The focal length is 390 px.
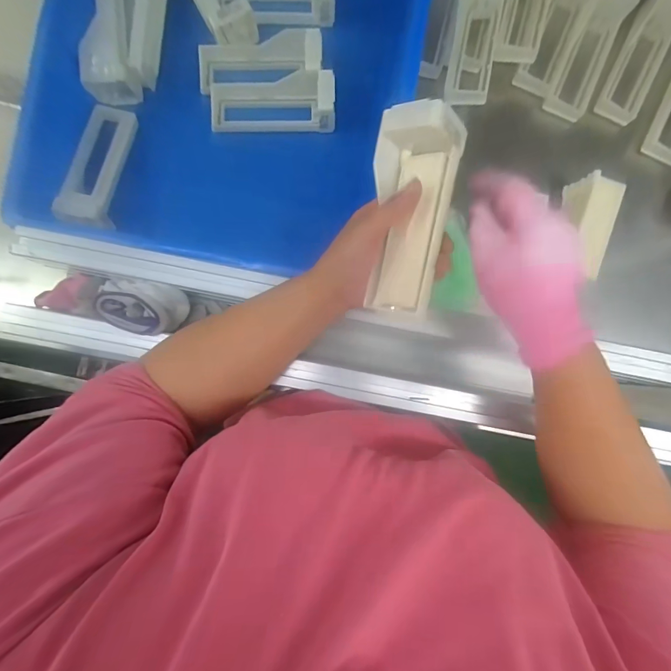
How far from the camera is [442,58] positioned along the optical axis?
51.7cm

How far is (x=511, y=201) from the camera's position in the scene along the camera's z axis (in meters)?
0.280

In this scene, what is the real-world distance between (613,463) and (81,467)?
34.6 cm

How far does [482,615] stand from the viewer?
192 millimetres

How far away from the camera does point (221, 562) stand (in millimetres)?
180

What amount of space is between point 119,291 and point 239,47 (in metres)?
0.350

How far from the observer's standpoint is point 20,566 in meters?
0.162

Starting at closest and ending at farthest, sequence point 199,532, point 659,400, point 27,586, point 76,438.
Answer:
point 27,586
point 199,532
point 76,438
point 659,400

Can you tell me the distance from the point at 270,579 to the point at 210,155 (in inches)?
19.50

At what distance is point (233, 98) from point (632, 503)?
585mm

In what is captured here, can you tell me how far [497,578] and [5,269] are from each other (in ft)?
2.056

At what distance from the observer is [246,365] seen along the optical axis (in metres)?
0.334

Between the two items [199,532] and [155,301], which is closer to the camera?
[199,532]

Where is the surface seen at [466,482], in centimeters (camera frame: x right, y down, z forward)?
(8.8, 9.9, 26.4)

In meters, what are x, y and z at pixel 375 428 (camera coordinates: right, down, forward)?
(0.032, 0.076, 0.320)

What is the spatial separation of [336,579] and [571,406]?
0.211 m

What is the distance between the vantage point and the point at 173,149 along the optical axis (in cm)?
50.1

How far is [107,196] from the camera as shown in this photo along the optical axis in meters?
0.465

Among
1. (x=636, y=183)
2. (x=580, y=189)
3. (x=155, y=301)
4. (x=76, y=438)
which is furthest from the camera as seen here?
(x=636, y=183)

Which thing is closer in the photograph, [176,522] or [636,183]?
[176,522]

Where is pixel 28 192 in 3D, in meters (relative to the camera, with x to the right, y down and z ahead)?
(-0.317, -0.148, 0.406)

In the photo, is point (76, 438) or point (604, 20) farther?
point (604, 20)

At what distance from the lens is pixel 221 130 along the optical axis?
0.507 meters
